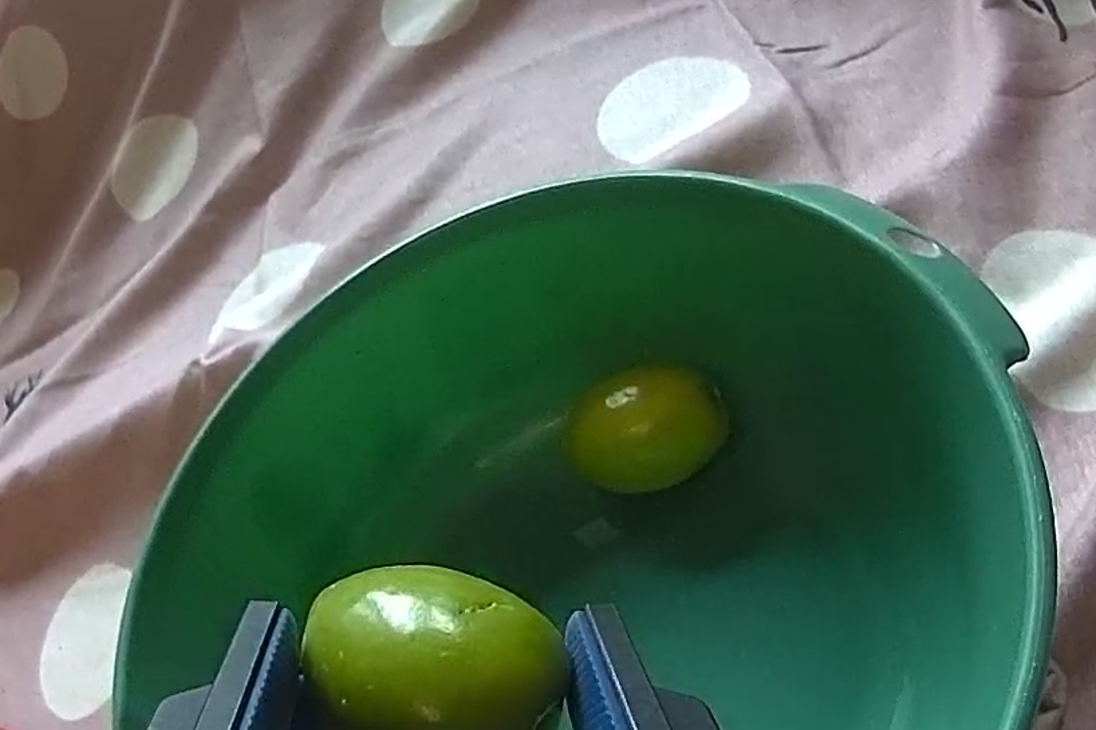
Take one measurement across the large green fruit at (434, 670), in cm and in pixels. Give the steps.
Physical span ≈ 3.8 cm
Opposite edges: (303, 661), (567, 680)
Span in pixels = √((567 − 303)² + (680 − 661)²) = 265 px
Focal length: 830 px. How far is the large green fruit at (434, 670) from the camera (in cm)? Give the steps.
Depth = focal length × physical span ÷ span in pixels = 830 × 3.8 ÷ 265 = 11.9 cm
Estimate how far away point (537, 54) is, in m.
0.384
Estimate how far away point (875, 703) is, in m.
0.166
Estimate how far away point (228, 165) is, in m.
0.445
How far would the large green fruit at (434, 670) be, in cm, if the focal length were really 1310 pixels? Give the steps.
Depth = focal length × physical span ÷ span in pixels = 1310 × 3.8 ÷ 265 = 18.8 cm
